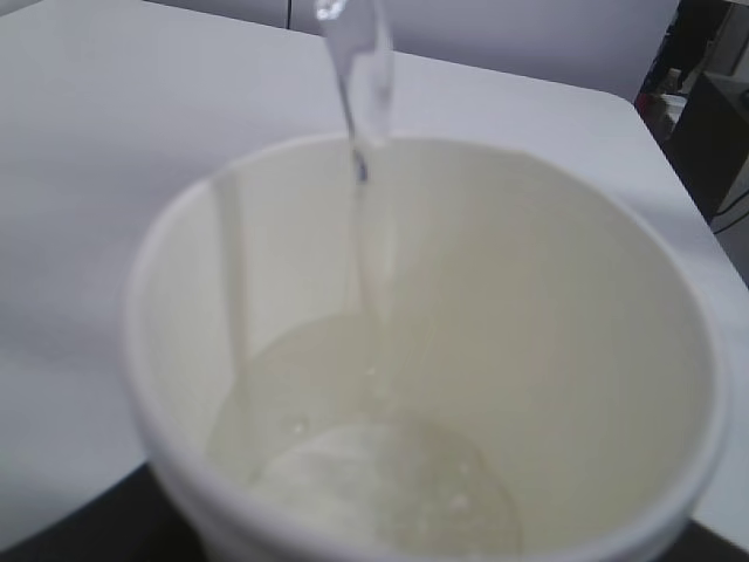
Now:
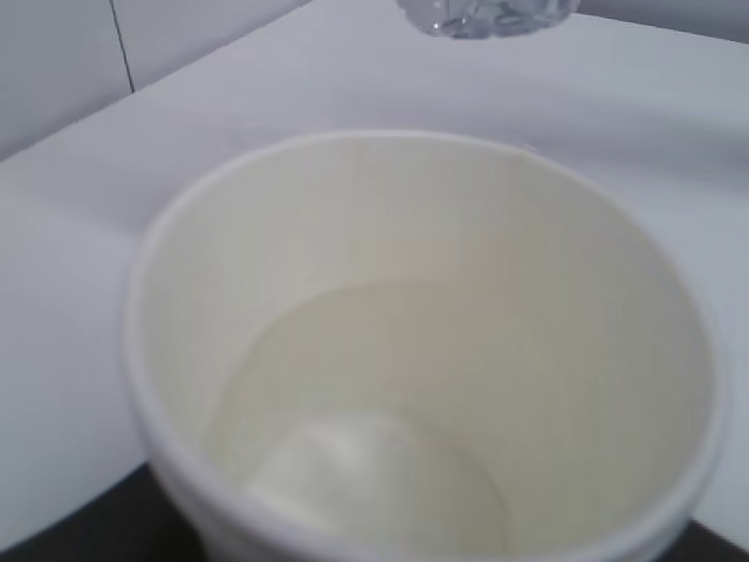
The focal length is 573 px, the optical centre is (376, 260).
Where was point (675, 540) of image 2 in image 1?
on the gripper
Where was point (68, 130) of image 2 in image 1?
out of view
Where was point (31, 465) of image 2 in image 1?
out of view
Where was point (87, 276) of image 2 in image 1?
out of view
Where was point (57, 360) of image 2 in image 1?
out of view
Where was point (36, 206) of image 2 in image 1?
out of view
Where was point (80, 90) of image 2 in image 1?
out of view
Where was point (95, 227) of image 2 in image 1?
out of view
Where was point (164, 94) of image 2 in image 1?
out of view
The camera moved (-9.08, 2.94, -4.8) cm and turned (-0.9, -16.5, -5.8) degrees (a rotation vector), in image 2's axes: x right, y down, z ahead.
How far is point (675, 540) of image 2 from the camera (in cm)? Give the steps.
Match in image 1: it moves with the camera, so can't triangulate
Estimated depth ≈ 7.2 cm
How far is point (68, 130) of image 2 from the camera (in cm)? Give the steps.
Match in image 1: out of view, so can't triangulate
Estimated depth ≈ 38.3 cm
